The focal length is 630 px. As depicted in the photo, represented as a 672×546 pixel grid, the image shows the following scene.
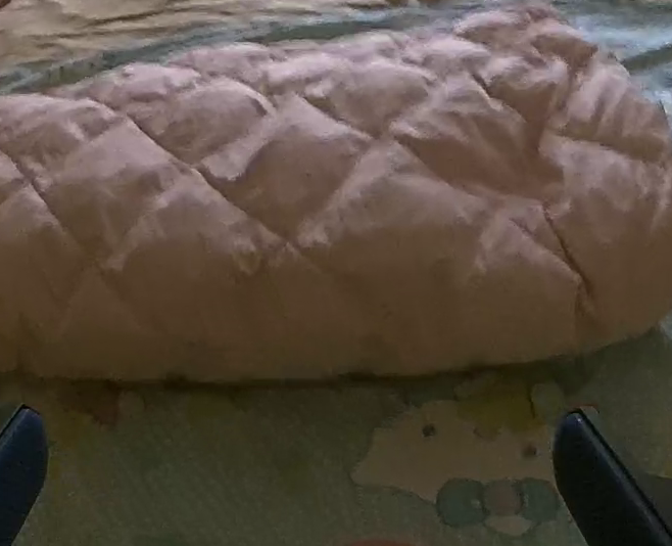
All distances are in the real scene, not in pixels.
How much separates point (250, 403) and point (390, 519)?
0.095 metres

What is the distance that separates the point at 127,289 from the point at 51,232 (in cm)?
5.5

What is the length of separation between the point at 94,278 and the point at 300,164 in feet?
0.376

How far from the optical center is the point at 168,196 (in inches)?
11.86

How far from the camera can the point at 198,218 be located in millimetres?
290

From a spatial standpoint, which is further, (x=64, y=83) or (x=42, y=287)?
(x=64, y=83)

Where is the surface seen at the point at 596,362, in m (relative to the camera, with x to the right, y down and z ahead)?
(0.130, 0.045, 0.292)

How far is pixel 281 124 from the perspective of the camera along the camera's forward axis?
32.5cm

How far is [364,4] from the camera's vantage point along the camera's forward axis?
2.408 ft

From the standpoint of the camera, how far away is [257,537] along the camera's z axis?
256mm

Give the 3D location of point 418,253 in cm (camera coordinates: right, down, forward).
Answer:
(3.5, -0.8, 26.8)

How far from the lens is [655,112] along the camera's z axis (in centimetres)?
29.3

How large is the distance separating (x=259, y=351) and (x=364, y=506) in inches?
3.34

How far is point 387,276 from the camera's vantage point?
0.268m

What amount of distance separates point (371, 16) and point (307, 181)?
1.505 ft

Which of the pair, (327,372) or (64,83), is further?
(64,83)

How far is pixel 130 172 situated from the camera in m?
0.311

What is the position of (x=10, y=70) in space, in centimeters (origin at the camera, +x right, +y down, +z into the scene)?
(-47.7, -29.5, 79.8)

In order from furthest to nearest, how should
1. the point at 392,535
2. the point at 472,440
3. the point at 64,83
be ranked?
the point at 64,83 → the point at 472,440 → the point at 392,535

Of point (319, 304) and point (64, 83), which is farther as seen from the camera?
point (64, 83)

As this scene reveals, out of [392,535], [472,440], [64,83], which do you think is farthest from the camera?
[64,83]

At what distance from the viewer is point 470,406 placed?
290mm

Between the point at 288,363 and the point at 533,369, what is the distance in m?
0.120
